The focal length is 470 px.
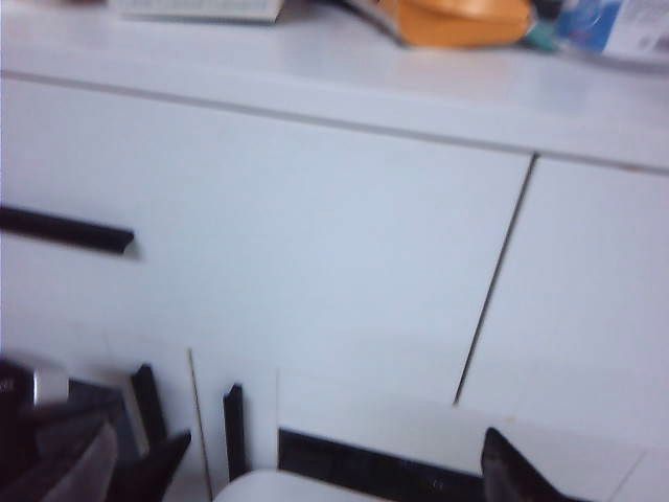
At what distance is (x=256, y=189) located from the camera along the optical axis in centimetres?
26.5

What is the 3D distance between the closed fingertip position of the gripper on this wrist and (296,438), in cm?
32.4

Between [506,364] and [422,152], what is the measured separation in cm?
14.9

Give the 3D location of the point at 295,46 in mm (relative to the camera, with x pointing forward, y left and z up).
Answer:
(280, 27, 119)

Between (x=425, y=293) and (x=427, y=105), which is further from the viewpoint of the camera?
(x=425, y=293)

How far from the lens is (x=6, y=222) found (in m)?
0.302

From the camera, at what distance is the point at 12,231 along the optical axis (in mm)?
305

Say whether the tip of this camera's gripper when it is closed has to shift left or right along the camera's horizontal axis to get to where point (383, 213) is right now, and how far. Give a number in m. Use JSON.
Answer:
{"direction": "right", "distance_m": 0.032}

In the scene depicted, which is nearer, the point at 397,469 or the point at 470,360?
the point at 470,360

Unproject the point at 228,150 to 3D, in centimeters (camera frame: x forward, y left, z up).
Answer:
(25.6, 6.0, 5.3)

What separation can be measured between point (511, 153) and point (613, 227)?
0.207 feet

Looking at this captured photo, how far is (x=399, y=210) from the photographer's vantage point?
0.827 feet

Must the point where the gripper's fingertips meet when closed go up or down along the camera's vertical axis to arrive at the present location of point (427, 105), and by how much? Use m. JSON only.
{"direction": "up", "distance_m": 0.104}

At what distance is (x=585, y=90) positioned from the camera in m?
0.245

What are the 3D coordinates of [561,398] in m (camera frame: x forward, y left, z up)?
(0.303, -0.140, -0.095)

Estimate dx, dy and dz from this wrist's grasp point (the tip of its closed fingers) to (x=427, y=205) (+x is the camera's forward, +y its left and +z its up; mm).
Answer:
(151, -54, 60)

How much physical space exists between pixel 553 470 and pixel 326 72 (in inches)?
12.41

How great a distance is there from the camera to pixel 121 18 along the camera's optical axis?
31.2cm

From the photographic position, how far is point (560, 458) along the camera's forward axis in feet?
1.105

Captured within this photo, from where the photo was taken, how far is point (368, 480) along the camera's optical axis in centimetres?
40.6

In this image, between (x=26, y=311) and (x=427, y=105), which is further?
(x=26, y=311)

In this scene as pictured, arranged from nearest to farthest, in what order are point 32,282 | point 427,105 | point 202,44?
point 427,105
point 202,44
point 32,282

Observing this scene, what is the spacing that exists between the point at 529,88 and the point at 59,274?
327 millimetres

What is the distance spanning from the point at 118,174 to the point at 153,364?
166 mm

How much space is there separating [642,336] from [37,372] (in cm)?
33.8

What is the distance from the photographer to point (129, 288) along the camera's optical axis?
1.089ft

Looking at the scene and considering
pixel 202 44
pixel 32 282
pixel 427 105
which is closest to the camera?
pixel 427 105
